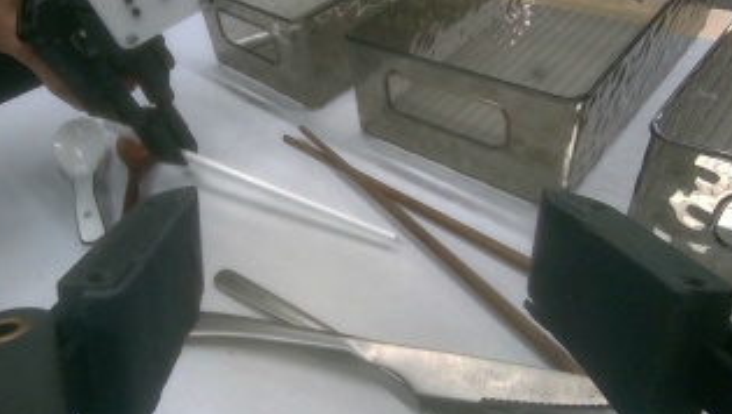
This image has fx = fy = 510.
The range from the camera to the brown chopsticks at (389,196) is 0.319 m.
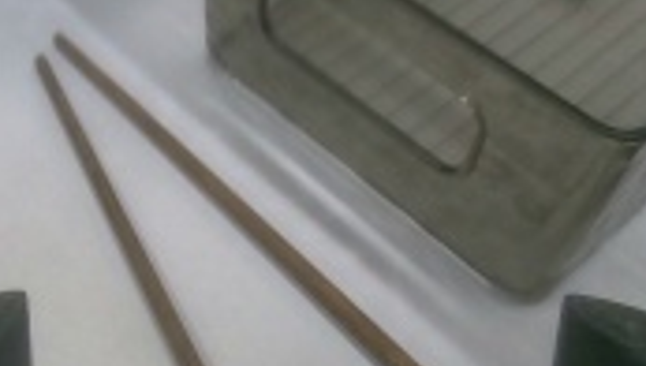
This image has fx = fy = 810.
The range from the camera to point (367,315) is 0.240 m.
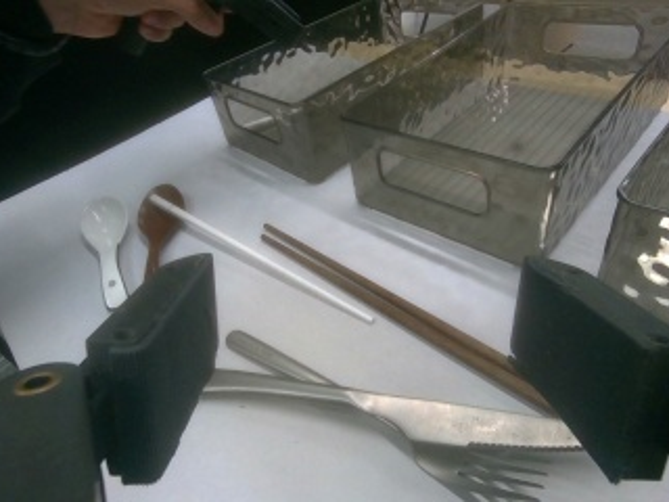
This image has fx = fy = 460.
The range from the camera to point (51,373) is 0.065 m.
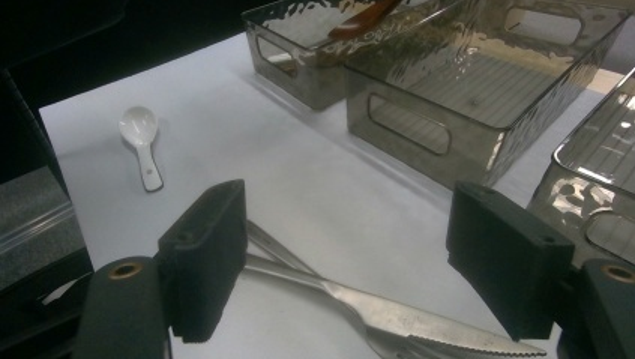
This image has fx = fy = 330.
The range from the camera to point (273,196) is 0.296 m.
